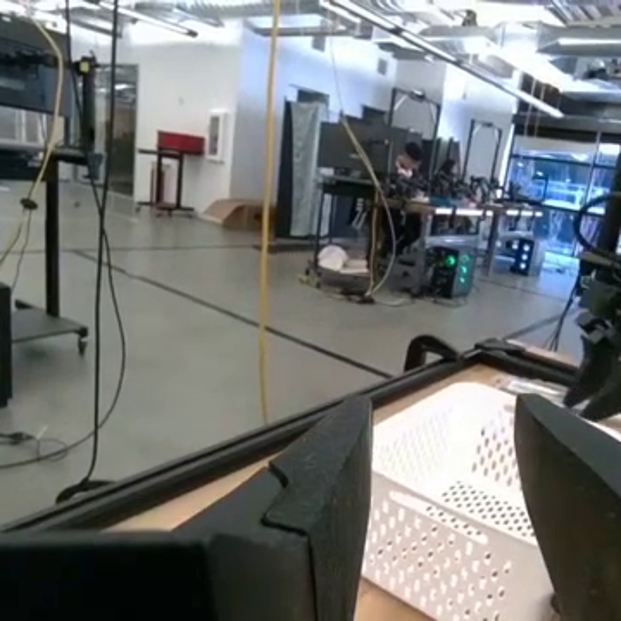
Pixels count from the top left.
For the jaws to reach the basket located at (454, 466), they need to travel 46 mm to the right, 234 mm down and 317 mm forward.
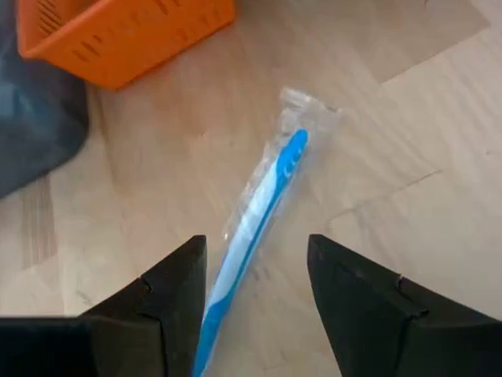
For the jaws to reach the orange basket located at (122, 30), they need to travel 60 mm to the left, 71 mm up and 85 mm forward.
